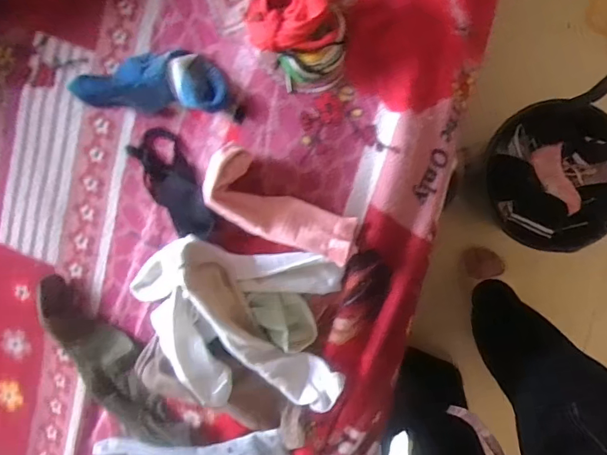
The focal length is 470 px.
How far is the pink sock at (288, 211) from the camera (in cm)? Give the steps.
Edge pixels: (208, 167), (351, 256)
Actual size ≈ 19.2 cm
Size in the image = √((351 − 208)² + (256 − 167)²) = 168 px
Depth = focal length × actual size ÷ size in the image = 470 × 19.2 ÷ 168 = 53.7 cm
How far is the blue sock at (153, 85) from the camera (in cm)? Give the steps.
Edge pixels: (67, 86), (230, 86)
Actual size ≈ 18.8 cm
Size in the image = 230 − 67 = 163 px
Depth = focal length × actual size ÷ size in the image = 470 × 18.8 ÷ 163 = 54.2 cm
